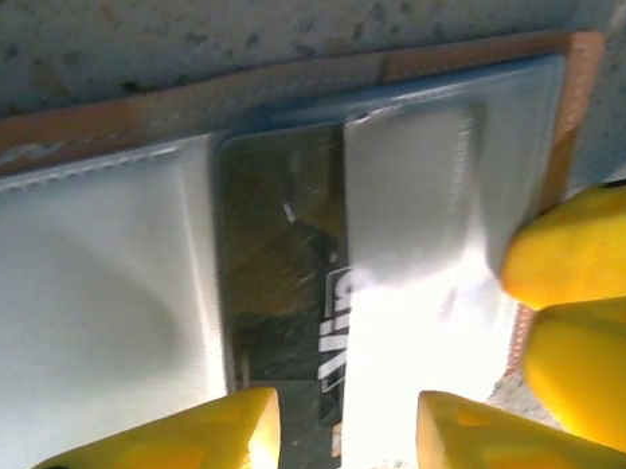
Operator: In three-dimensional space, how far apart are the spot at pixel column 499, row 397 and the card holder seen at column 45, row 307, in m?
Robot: 0.157 metres
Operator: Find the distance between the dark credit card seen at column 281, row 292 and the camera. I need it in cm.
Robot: 9.3 centimetres
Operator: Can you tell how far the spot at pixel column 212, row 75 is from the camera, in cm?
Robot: 7.9 centimetres
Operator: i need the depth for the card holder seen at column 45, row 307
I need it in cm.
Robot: 7.3 centimetres
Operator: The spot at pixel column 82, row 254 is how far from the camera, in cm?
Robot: 7.1 centimetres
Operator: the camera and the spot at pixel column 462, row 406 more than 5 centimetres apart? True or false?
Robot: True
